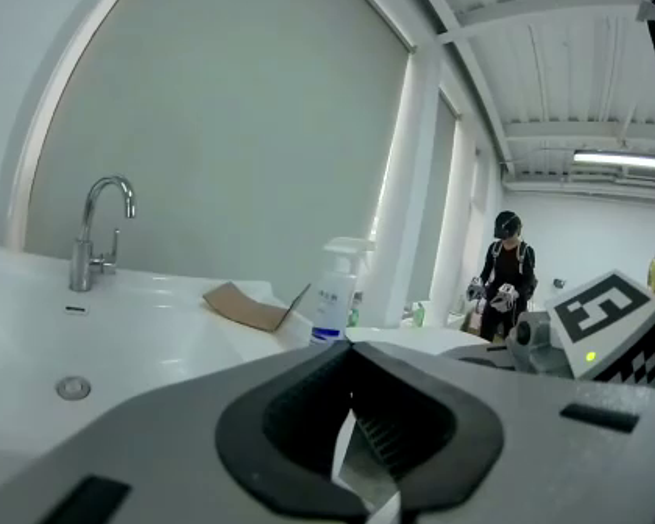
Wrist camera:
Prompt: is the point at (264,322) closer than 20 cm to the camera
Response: nope

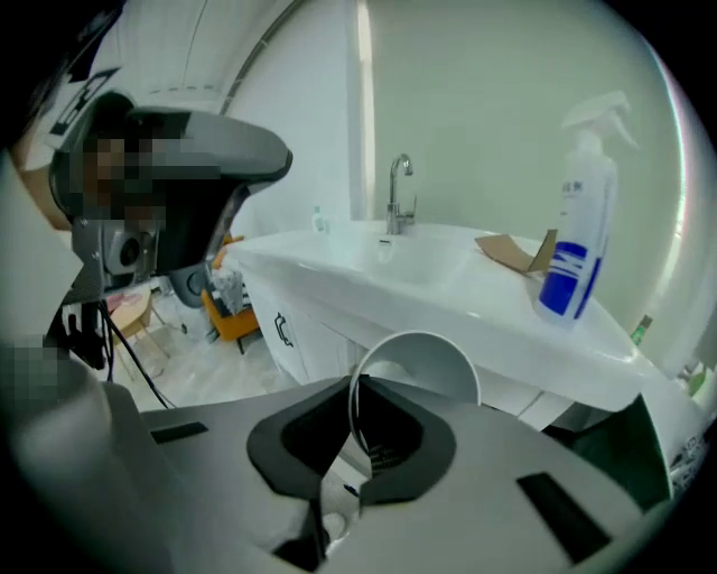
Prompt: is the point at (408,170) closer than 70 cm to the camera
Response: yep

